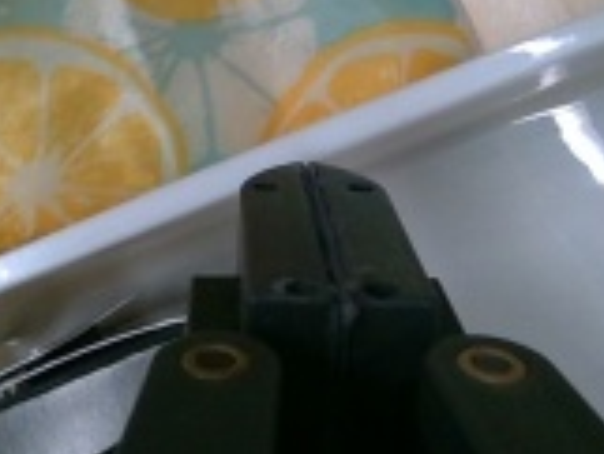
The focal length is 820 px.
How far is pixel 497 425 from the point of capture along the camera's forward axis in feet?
0.214

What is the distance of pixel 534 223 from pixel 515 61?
0.044 m

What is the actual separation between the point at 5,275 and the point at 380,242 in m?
0.057

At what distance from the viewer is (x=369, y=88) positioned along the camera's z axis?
13.8 centimetres

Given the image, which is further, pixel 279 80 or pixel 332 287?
pixel 279 80

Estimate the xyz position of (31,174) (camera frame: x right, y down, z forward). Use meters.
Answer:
(-0.043, -0.008, 0.126)

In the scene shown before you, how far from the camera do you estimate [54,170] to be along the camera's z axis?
0.127 m

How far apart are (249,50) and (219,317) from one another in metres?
0.062

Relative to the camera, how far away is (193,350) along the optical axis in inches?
2.87

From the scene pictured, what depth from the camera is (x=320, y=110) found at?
0.451 ft

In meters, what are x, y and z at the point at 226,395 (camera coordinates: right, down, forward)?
(-0.006, 0.014, 0.067)

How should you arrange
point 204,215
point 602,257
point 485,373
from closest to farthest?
point 485,373 → point 204,215 → point 602,257

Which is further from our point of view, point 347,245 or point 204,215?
point 204,215

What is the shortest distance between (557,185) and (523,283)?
0.059ft

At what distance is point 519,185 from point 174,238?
0.202 feet

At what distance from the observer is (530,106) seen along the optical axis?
146 mm

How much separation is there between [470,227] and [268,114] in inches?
1.66

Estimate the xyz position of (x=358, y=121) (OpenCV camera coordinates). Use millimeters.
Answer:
(7, -13, 103)

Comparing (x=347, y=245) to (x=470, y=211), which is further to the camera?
(x=470, y=211)

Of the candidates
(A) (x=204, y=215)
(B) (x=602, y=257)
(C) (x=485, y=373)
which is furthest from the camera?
(B) (x=602, y=257)

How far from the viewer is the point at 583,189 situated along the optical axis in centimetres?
14.8

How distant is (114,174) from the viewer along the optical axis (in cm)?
12.8

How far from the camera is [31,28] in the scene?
0.119 m
